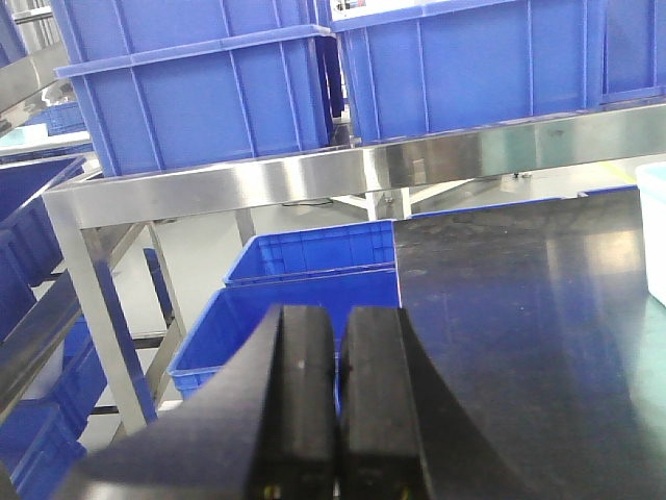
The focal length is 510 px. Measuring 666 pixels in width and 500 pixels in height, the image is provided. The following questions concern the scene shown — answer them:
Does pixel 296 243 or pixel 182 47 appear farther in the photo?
pixel 296 243

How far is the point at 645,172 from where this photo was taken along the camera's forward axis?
396 millimetres

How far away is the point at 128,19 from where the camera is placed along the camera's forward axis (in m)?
0.66

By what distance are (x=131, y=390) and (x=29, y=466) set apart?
0.42 meters

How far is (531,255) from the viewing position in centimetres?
51.8

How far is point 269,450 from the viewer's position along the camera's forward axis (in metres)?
0.08

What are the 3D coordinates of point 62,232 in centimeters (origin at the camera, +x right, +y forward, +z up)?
(-36.2, 72.0, -1.0)

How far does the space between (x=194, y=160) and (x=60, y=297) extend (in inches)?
22.20

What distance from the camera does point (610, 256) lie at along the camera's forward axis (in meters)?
0.49

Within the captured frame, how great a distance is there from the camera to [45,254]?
118.5 cm

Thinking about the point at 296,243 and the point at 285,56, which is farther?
the point at 296,243

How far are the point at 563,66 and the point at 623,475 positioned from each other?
53.2 cm

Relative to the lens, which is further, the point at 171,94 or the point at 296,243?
the point at 296,243

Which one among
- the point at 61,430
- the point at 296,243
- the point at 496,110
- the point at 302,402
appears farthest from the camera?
the point at 296,243

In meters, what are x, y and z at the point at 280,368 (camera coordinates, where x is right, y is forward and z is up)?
(-0.008, 0.096, -0.027)

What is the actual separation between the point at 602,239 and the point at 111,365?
692 mm

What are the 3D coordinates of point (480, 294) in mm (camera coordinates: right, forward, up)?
(140, 461, -61)

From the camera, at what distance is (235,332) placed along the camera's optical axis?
114.3 cm

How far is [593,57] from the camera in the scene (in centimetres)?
65.0

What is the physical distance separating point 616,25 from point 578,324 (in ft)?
1.77

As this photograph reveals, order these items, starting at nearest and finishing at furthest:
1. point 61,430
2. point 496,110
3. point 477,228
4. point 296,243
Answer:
point 477,228 → point 496,110 → point 61,430 → point 296,243

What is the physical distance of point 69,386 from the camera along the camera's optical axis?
122.1 cm

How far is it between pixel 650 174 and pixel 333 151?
0.36m
